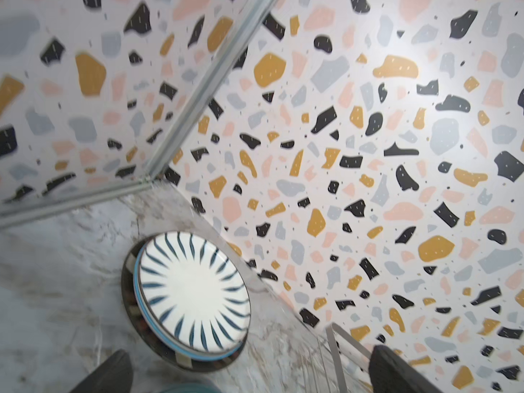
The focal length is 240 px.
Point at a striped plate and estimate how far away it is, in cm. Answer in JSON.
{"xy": [193, 294], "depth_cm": 38.0}
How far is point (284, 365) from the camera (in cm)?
46.1
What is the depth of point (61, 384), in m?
0.23
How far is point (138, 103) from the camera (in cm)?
42.5
